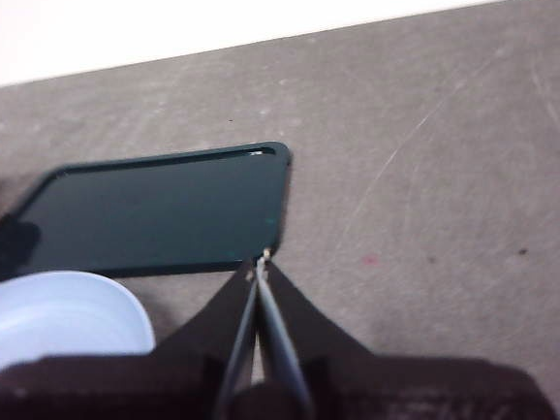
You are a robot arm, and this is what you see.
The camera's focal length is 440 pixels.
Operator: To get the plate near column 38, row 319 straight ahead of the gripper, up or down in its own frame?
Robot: down
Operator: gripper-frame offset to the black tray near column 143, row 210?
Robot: left 9.9 centimetres, down 8.4 centimetres and forward 24.1 centimetres
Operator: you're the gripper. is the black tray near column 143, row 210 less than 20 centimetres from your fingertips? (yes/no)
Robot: no
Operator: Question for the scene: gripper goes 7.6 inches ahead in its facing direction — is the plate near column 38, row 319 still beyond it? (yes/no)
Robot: no
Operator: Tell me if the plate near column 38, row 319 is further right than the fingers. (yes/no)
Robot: no
